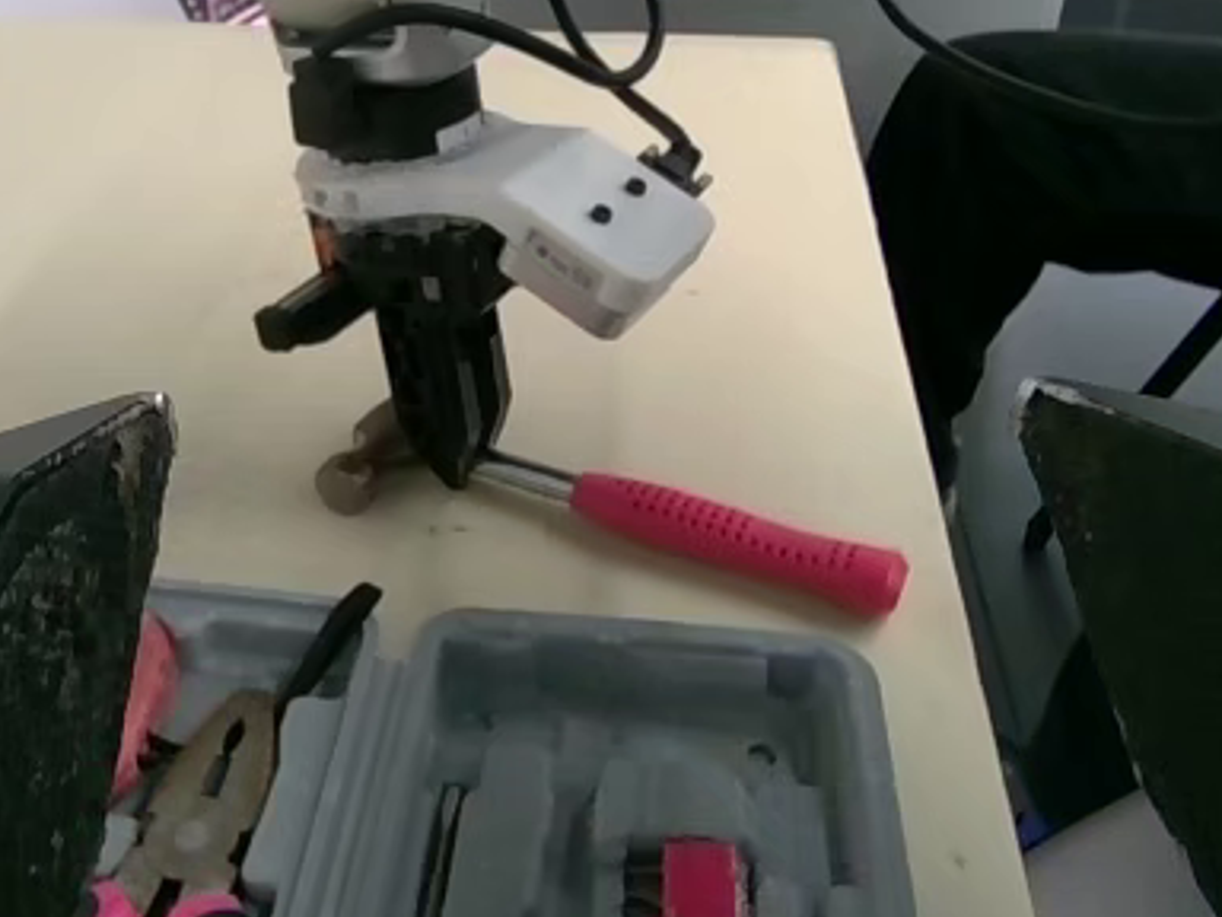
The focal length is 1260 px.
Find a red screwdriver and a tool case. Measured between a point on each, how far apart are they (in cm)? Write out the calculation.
Red screwdriver: at (857, 574), depth ~ 34.4 cm
Tool case: at (596, 740), depth ~ 30.4 cm
Offset in the image plane ~ 8.1 cm
Depth offset = 34.4 - 30.4 = 4.0 cm
Straight-line distance = sqrt(offset in the image plane**2 + depth offset**2) = sqrt(8.1**2 + 4.0**2) = 9.0 cm
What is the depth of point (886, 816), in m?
0.276
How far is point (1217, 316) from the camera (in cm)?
117.9
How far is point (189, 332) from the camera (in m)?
0.475
